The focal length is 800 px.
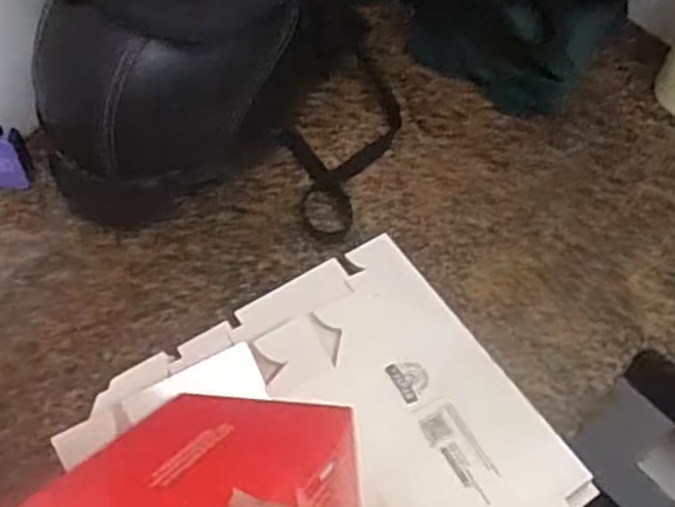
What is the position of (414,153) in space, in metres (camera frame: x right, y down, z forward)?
(0.080, -0.104, 0.846)

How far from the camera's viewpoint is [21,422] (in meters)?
0.675

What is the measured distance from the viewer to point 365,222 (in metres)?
0.797

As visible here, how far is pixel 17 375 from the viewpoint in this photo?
0.695 m

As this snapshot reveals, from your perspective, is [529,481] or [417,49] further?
[417,49]

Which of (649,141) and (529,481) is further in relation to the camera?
(649,141)

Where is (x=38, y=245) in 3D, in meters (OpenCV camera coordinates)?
(-0.286, -0.007, 0.761)

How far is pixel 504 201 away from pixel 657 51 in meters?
0.259

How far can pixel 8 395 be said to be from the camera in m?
0.686

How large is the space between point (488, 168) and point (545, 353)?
20.6 centimetres

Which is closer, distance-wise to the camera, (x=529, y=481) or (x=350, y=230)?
(x=529, y=481)

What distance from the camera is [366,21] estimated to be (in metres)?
0.905

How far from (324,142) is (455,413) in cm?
33.1

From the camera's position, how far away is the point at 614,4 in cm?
86.8

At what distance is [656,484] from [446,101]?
1.577 ft

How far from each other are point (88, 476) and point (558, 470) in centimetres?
40.5

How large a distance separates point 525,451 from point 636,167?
358 millimetres

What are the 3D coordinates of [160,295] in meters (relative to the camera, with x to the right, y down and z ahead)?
(-0.166, 0.040, 0.744)

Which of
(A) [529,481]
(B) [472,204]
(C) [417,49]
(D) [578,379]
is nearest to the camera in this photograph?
(A) [529,481]

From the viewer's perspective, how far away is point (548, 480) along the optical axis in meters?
0.634

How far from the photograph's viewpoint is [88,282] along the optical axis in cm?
74.2

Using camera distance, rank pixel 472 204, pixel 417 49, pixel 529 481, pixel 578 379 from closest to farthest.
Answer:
pixel 529 481
pixel 578 379
pixel 472 204
pixel 417 49

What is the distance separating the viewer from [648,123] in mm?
884
